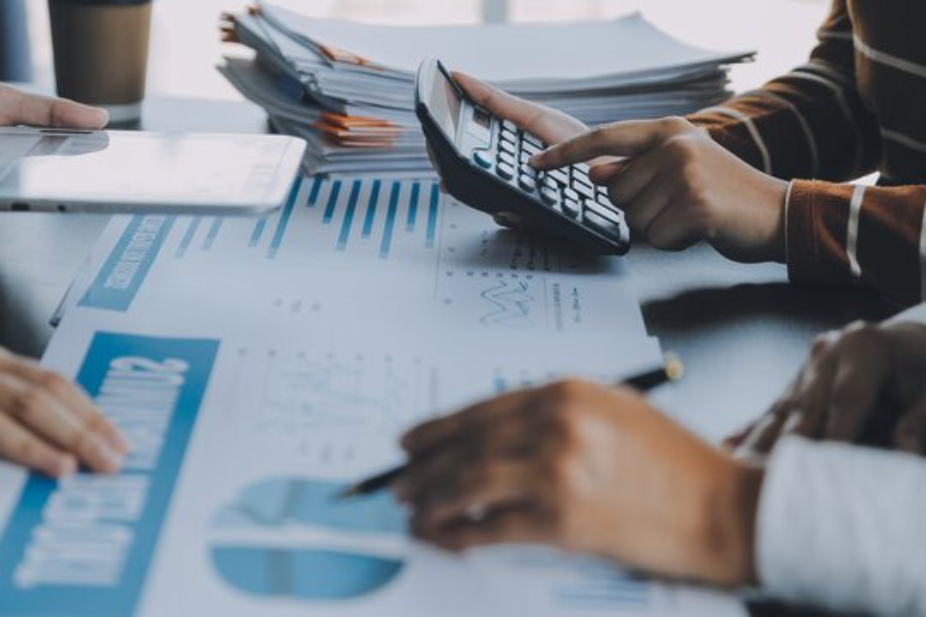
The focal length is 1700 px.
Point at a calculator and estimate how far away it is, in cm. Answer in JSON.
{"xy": [508, 172], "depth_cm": 74.2}
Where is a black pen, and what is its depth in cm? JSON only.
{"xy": [635, 381], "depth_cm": 62.9}
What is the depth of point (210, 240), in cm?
75.2
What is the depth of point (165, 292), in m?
0.700
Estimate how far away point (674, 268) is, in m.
0.762
